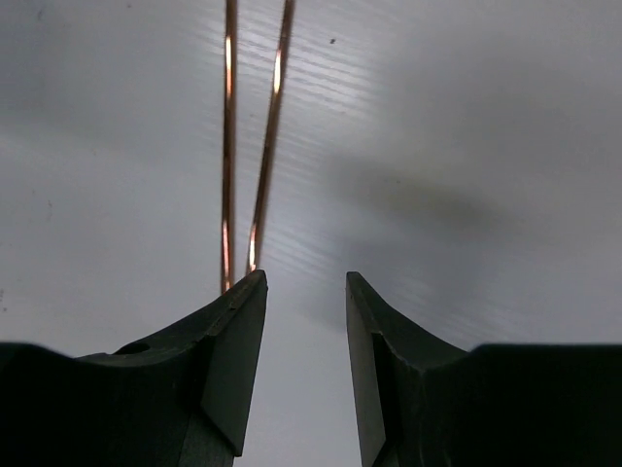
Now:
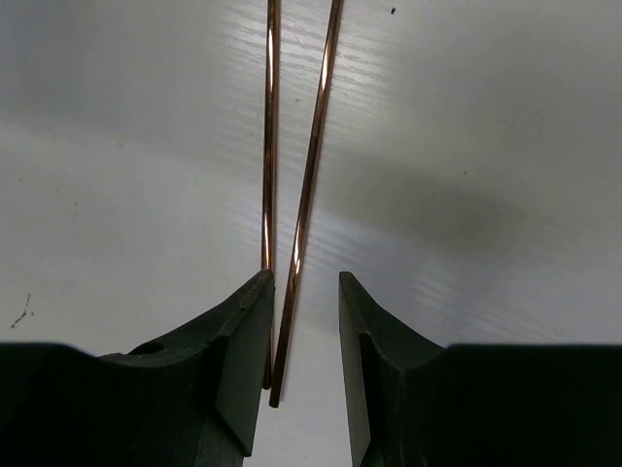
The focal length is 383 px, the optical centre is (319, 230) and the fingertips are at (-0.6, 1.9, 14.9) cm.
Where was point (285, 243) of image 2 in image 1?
[242, 243]
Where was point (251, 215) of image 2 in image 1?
[211, 217]
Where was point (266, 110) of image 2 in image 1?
[225, 123]
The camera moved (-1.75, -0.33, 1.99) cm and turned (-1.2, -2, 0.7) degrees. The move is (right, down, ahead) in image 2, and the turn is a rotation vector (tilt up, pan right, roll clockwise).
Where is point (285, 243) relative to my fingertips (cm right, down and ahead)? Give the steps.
In image 1: (242, 243)
Lens distortion: small
Corrected for the turn = (242, 243) rotated by (1.2, 2, -0.7) degrees = (256, 236)
Shift in x = 256 - 285 = -29 px
Pixels from centre = 256 - 319 = -63 px
Depth = (focal length · move right - pixels from centre · move ahead) / shift = (383 · (-1.75) - (-63) · 1.99) / (-29) = (-670.25 - (-125.37)) / (-29) = -544.88 / (-29) = 18.8 cm
Right of the camera = (x - centre x) · depth / focal length = (285 - 319) · 18.8 / 383 = -1.7 cm
Down from the camera = (y - centre y) · depth / focal length = (243 - 230) · 18.8 / 383 = 0.6 cm
From the fingertips = (right, down, depth) - fingertips = (-1.7, 0.6, 18.8) - (-0.6, 1.9, 14.9) = (-1.1, -1.3, 3.9) cm
Is that point where the fingertips would close? no
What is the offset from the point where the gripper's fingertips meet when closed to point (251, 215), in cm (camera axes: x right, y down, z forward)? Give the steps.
In image 1: (211, 217)
Lens distortion: small
Corrected for the turn = (211, 217) rotated by (1.2, 2, -0.7) degrees = (225, 210)
Shift in x = 225 - 251 = -26 px
Pixels from centre = 225 - 319 = -94 px
Depth = (focal length · move right - pixels from centre · move ahead) / shift = (383 · (-1.75) - (-94) · 1.99) / (-26) = (-670.25 - (-187.06)) / (-26) = -483.19 / (-26) = 18.6 cm
Right of the camera = (x - centre x) · depth / focal length = (251 - 319) · 18.6 / 383 = -3.3 cm
Down from the camera = (y - centre y) · depth / focal length = (215 - 230) · 18.6 / 383 = -0.7 cm
From the fingertips = (right, down, depth) - fingertips = (-3.3, -0.7, 18.6) - (-0.6, 1.9, 14.9) = (-2.7, -2.6, 3.7) cm
Is that point where the fingertips would close? no
